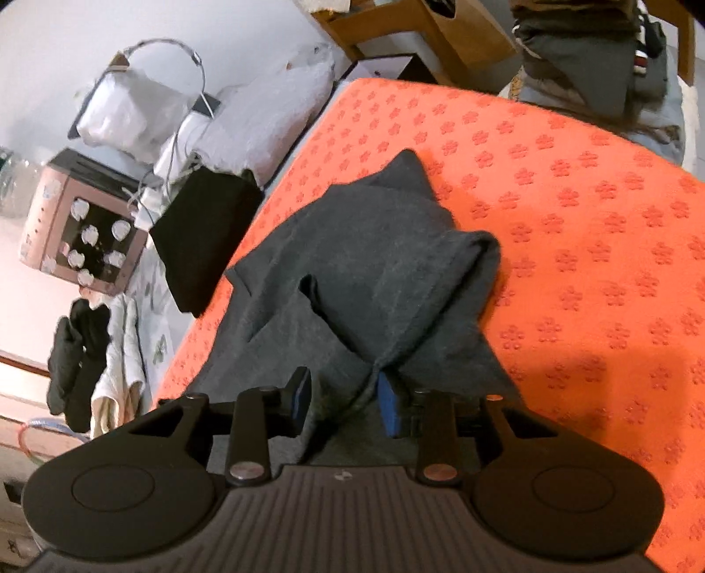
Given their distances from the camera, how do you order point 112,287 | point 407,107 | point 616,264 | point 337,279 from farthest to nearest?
point 112,287 → point 407,107 → point 337,279 → point 616,264

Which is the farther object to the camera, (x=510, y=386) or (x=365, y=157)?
(x=365, y=157)

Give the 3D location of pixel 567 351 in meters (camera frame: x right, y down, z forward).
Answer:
(0.098, 0.024, 0.119)

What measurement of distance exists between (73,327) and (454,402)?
64.9 cm

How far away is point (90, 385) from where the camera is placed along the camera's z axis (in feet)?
1.453

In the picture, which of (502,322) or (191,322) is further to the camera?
(191,322)

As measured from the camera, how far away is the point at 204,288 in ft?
1.113

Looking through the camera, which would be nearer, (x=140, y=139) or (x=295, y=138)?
(x=295, y=138)

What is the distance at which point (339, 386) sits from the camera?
154 millimetres

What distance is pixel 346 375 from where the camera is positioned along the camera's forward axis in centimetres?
15.3

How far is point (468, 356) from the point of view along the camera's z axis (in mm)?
134

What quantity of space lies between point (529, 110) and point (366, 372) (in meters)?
0.186

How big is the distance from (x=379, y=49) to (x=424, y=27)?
27.1 cm

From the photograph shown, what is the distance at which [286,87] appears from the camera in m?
0.314

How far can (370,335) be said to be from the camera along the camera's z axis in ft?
0.525

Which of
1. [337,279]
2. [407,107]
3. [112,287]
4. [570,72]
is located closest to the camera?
[337,279]

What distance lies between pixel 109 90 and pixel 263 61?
0.574m

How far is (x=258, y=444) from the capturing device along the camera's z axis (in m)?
0.065

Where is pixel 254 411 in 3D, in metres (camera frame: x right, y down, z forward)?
(-0.024, 0.030, 0.080)

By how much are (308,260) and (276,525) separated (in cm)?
19.0

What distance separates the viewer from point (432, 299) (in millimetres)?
133

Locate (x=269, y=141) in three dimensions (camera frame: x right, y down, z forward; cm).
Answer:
(-8.0, -16.4, 31.1)

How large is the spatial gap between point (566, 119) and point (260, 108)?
0.314 metres
